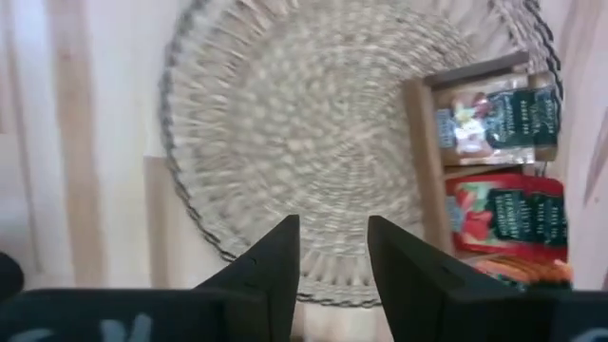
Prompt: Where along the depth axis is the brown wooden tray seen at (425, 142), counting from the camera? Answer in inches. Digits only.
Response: 9.9

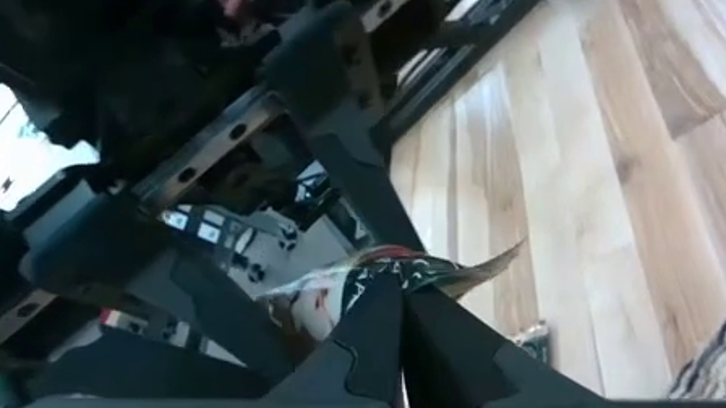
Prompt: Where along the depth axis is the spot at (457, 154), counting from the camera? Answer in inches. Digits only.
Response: 24.0

